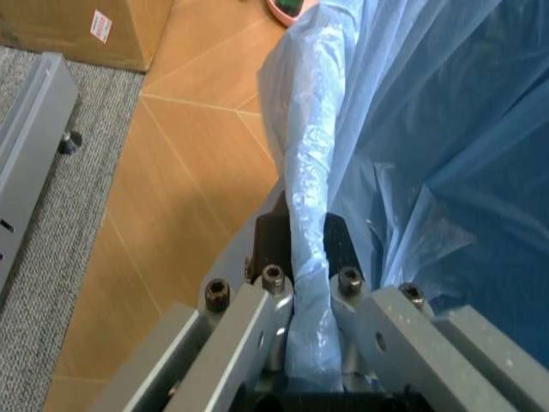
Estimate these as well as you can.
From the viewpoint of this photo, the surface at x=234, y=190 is 0.507 m away.
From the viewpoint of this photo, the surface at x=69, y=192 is 0.465 m away.
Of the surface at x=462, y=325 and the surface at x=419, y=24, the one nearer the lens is the surface at x=462, y=325.
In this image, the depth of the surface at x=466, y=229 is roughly 0.248 m.
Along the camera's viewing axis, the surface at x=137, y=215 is 0.462 m out.
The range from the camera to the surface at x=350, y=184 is 0.268 m.
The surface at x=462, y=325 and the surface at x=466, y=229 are 0.216 m apart.
